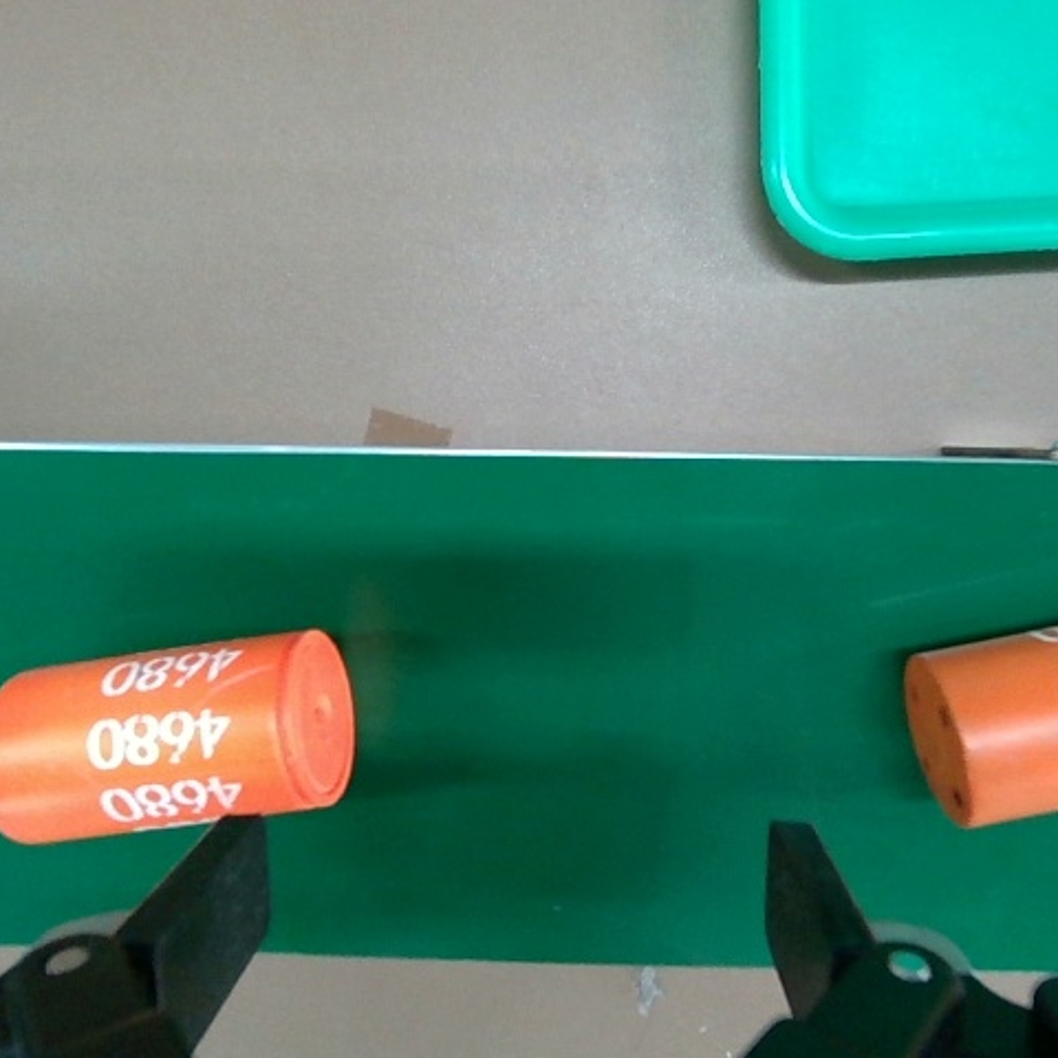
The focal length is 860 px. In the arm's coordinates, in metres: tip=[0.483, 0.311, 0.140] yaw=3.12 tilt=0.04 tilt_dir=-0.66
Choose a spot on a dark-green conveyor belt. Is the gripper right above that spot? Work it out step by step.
Dark-green conveyor belt: at (598, 638)
Going straight down, the gripper lands at: (548, 718)
Offset right in the image ≈ 0.014 m
Offset up in the image ≈ 0.023 m
Image right, in the arm's axes = (cos(yaw), sin(yaw)) = (cos(3.12), sin(3.12)) = (-1.000, 0.022)
Image up, in the arm's axes = (-sin(yaw), cos(yaw)) = (-0.022, -1.000)
Move = offset right × image right + offset up × image up = 0.014 × (-1.000, 0.022) + 0.023 × (-0.022, -1.000) = (-0.015, -0.023) m
Goal = tip + move = (0.483, 0.311) + (-0.015, -0.023) = (0.468, 0.288) m
Distance to move = √((-0.015)² + (-0.023)²) = 0.027 m
Lined up (within 0.02 m)? 0.027 ≥ 0.02, so no
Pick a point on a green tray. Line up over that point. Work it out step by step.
Green tray: at (1019, 135)
Going straight down, the gripper lands at: (548, 718)
Offset right in the image ≈ 0.157 m
Offset up in the image ≈ 0.178 m
Image right, in the arm's axes = (cos(yaw), sin(yaw)) = (cos(3.12), sin(3.12)) = (-1.000, 0.022)
Image up, in the arm's axes = (-sin(yaw), cos(yaw)) = (-0.022, -1.000)
Move = offset right × image right + offset up × image up = 0.157 × (-1.000, 0.022) + 0.178 × (-0.022, -1.000) = (-0.161, -0.175) m
Goal = tip + move = (0.483, 0.311) + (-0.161, -0.175) = (0.322, 0.136) m
Distance to move = √((-0.161)² + (-0.175)²) = 0.238 m
Lined up already (within 0.02 m)? 0.238 ≥ 0.02, so no
